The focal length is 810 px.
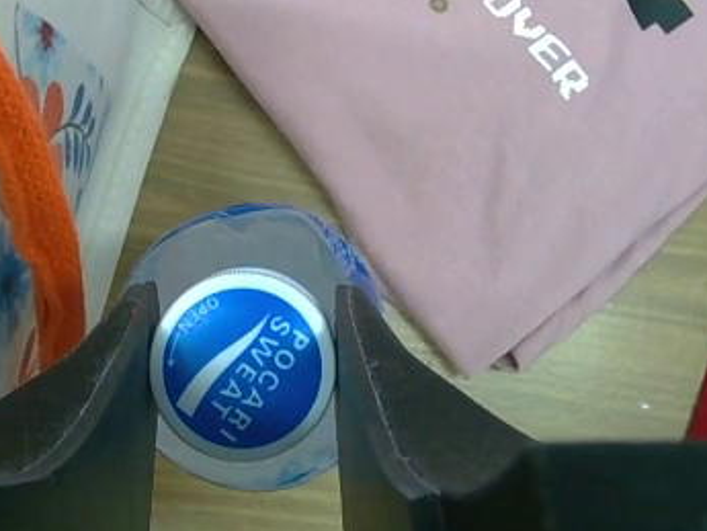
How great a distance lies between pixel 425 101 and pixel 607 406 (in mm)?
145

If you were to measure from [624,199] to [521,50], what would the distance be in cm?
7.2

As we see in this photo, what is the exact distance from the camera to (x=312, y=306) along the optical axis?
0.128 meters

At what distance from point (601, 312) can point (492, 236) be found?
2.35 inches

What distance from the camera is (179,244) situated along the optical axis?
15.6cm

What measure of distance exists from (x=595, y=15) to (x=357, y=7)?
97 millimetres

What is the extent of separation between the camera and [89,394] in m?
0.094

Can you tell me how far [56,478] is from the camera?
0.073m

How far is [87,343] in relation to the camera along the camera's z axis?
0.367 feet

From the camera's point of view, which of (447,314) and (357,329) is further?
(447,314)

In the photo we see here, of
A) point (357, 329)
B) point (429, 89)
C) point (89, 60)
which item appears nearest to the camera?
point (357, 329)

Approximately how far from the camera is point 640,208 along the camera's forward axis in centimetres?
33.0

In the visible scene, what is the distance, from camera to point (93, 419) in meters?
0.087

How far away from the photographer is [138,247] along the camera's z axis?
32.6 centimetres

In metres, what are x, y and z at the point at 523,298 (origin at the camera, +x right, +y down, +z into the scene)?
(0.066, 0.012, 0.325)

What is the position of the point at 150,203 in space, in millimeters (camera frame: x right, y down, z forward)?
(-85, -26, 329)

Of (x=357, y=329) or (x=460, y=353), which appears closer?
(x=357, y=329)

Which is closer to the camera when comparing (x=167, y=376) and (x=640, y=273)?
(x=167, y=376)

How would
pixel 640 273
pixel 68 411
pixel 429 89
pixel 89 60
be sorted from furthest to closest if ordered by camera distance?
pixel 640 273 > pixel 429 89 > pixel 89 60 > pixel 68 411

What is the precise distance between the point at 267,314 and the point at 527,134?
0.222 metres

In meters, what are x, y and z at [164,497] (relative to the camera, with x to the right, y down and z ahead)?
(-0.076, 0.092, 0.324)

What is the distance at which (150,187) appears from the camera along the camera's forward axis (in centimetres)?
32.9

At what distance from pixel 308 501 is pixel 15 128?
231 millimetres
